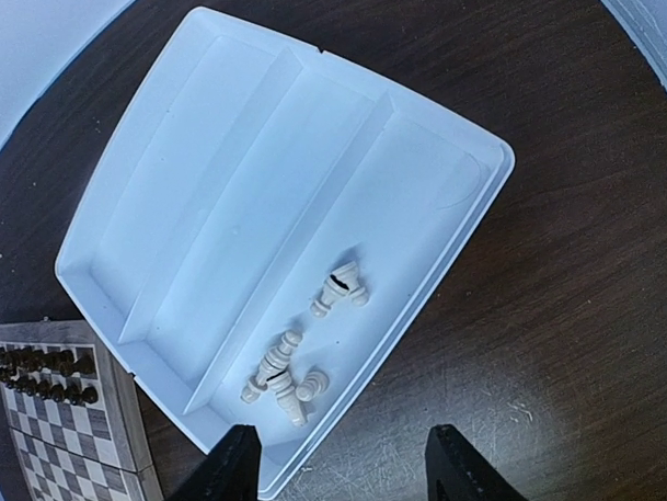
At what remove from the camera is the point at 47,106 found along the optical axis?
370mm

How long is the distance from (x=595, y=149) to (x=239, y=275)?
0.26m

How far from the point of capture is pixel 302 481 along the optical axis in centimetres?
24.3

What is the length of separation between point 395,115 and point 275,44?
0.10 metres

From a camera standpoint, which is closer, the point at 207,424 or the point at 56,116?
the point at 207,424

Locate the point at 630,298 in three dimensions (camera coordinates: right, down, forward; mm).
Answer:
(194, 32, 188)

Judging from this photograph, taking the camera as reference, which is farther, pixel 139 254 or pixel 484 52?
pixel 139 254

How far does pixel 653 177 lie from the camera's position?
0.607 feet

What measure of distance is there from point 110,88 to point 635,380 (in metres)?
0.54

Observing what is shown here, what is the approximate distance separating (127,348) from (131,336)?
0.01m

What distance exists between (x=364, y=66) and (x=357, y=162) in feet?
0.25

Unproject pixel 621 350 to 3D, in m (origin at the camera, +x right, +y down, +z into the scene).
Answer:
(0.189, 0.066, 0.187)

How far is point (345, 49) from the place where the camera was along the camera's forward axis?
252 mm

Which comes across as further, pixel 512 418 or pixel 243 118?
pixel 243 118

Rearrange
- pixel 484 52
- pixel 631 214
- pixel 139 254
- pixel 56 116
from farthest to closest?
pixel 56 116 > pixel 139 254 > pixel 484 52 > pixel 631 214

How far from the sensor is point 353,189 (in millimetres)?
242

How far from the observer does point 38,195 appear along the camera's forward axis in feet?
1.17

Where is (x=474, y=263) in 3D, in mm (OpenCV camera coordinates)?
(88, 8, 220)

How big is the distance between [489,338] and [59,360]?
35.8cm

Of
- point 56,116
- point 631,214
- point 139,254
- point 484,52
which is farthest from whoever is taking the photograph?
point 56,116

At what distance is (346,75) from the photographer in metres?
0.22

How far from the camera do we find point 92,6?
1.068ft

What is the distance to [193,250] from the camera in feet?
0.90
